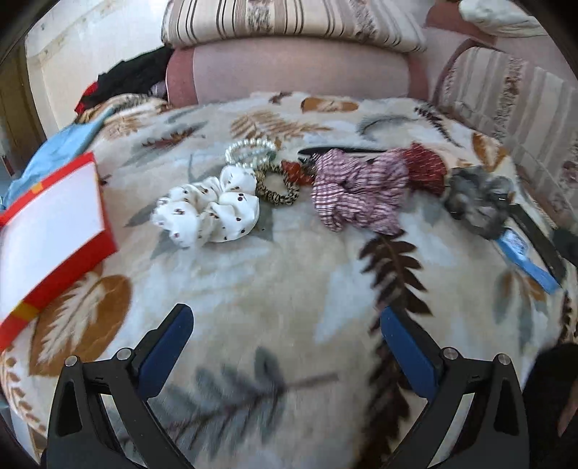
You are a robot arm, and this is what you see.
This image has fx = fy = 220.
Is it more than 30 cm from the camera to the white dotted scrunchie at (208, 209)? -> no
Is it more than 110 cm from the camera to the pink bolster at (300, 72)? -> no
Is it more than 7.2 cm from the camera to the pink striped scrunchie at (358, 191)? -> yes
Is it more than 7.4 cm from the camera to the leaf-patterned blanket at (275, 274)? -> yes
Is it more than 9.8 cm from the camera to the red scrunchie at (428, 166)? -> yes
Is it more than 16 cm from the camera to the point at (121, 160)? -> yes
